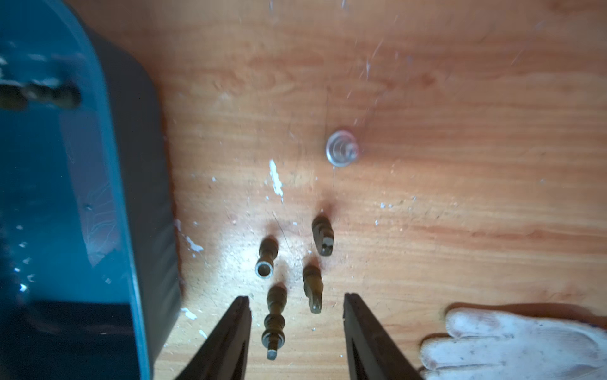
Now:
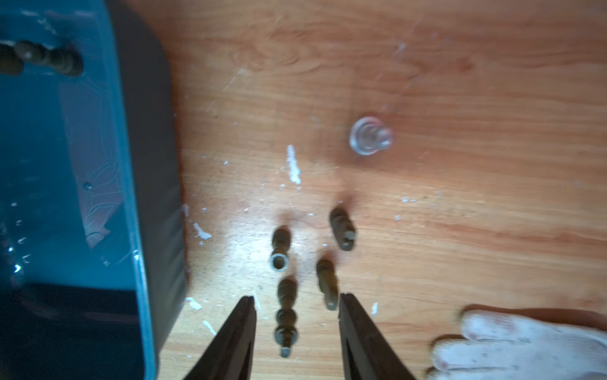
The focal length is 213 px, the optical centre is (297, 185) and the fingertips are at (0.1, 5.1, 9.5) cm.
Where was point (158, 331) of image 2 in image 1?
[152, 339]
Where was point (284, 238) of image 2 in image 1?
[271, 247]
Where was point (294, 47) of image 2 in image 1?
[270, 73]
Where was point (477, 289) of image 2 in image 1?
[458, 287]
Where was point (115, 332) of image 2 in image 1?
[114, 344]
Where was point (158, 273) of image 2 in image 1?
[151, 285]
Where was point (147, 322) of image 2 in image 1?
[141, 331]
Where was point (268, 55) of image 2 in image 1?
[247, 81]
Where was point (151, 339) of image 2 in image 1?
[145, 346]
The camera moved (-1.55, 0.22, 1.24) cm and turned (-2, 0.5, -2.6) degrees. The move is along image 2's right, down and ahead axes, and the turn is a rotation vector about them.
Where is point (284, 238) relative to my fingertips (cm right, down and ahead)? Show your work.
In image 1: (271, 247)
Lens distortion: small
Without the rotation = (271, 247) rotated by (2, -0.5, 2.6) degrees = (267, 238)
Shift in x = 267 - 284 = -17 px
Pixels from centre = 267 - 297 = -30 px
Depth = (focal length * move right - pixels from centre * move ahead) / shift = (213 * (-1.55) - (-30) * 1.24) / (-17) = (-330.15 - (-37.2)) / (-17) = -292.95 / (-17) = 17.2 cm
Right of the camera ~ -1.0 cm
Down from the camera ~ 4.0 cm
Offset = (right, down, depth) - fingertips = (-1.0, 4.0, 17.2) - (0.1, 5.1, 9.5) = (-1.1, -1.1, 7.7) cm
Is that point where the fingertips would close? no
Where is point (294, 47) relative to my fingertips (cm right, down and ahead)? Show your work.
In image 1: (270, 73)
Lens distortion: small
Without the rotation = (270, 73) rotated by (2, -0.5, 2.6) degrees = (273, 62)
Shift in x = 273 - 294 = -21 px
Pixels from centre = 273 - 297 = -24 px
Depth = (focal length * move right - pixels from centre * move ahead) / shift = (213 * (-1.55) - (-24) * 1.24) / (-21) = (-330.15 - (-29.76)) / (-21) = -300.39 / (-21) = 14.3 cm
Right of the camera ~ -0.2 cm
Down from the camera ~ -8.6 cm
Offset = (right, down, depth) - fingertips = (-0.2, -8.6, 14.3) - (0.1, 5.1, 9.5) = (-0.3, -13.7, 4.8) cm
Is that point where the fingertips would close? no
